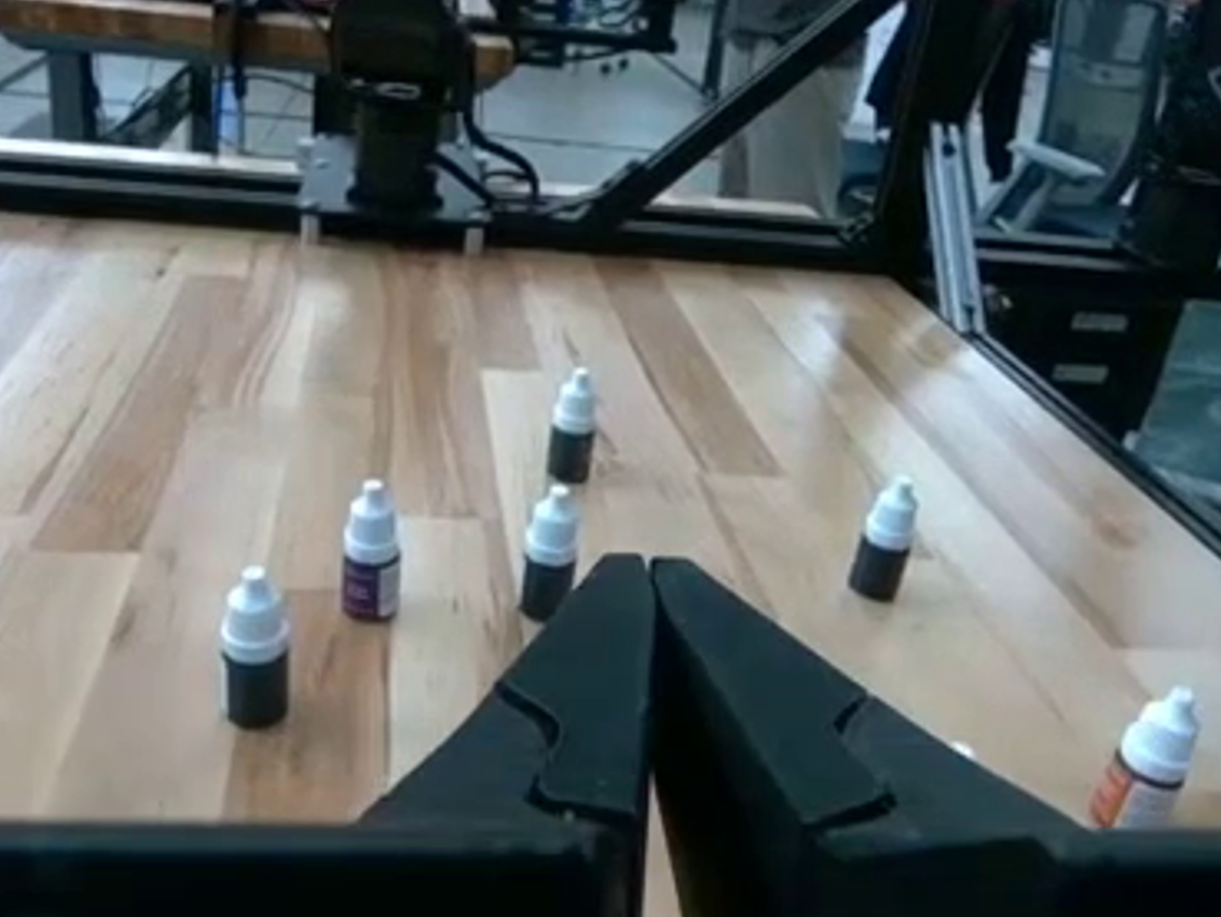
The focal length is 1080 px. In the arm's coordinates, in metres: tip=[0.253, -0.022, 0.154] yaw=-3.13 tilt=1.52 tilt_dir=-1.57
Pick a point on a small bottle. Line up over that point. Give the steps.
Small bottle: pixel (368, 534)
Going straight down, the gripper lands: below the image
Gap right in the image: about -0.064 m
Gap up in the image: about 0.216 m
Image right, in the arm's axes = (cos(yaw), sin(yaw)) = (cos(-3.13), sin(-3.13)) = (-1.000, -0.012)
Image up, in the arm's axes = (-sin(yaw), cos(yaw)) = (0.012, -1.000)
Move = gap right * image right + gap up * image up = -0.064 * (-1.000, -0.012) + 0.216 * (0.012, -1.000) = (0.067, -0.215) m
Goal = tip + move = (0.253, -0.022) + (0.067, -0.215) = (0.320, -0.237) m
Length of the move = sqrt(0.067^2 + (-0.215)^2) = 0.225 m
Lined up before the move (within 0.02 m)? 0.225 >= 0.02, so no
